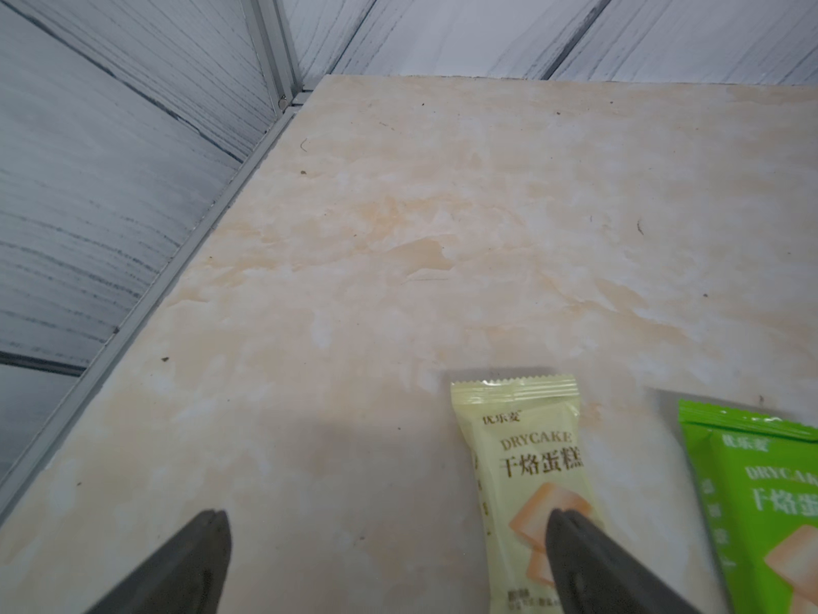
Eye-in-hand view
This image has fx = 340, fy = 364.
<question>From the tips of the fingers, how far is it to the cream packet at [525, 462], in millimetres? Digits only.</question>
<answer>71</answer>
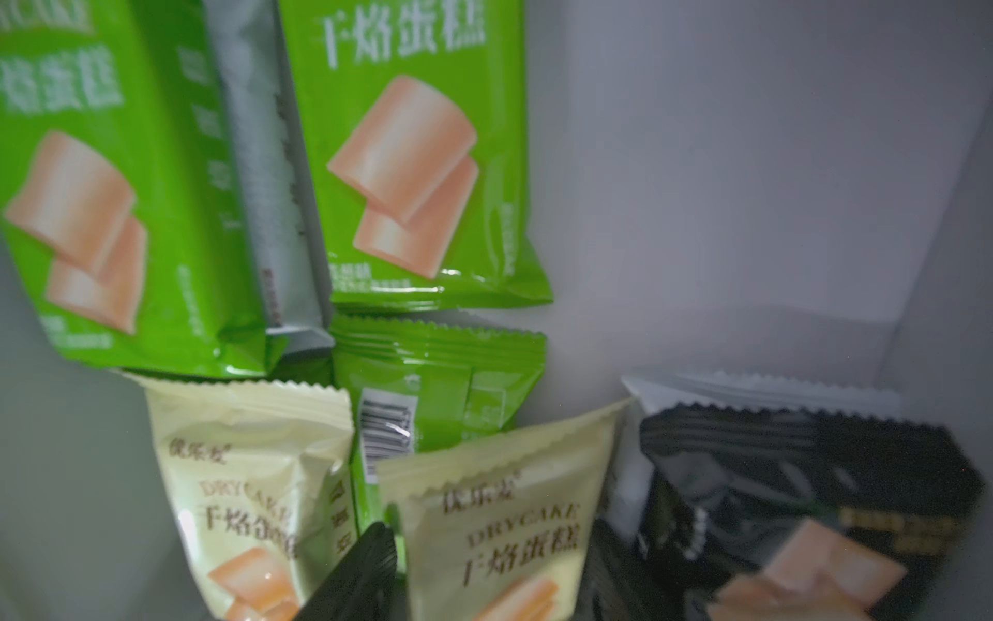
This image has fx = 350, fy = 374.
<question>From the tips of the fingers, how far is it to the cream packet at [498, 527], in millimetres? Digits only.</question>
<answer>25</answer>
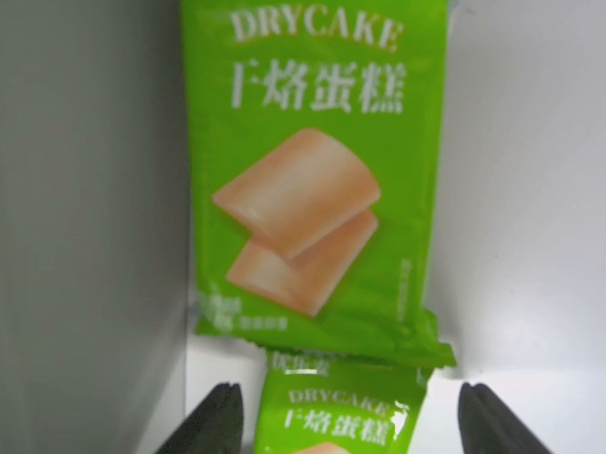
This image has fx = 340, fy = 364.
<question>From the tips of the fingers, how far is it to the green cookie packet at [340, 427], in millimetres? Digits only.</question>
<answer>10</answer>
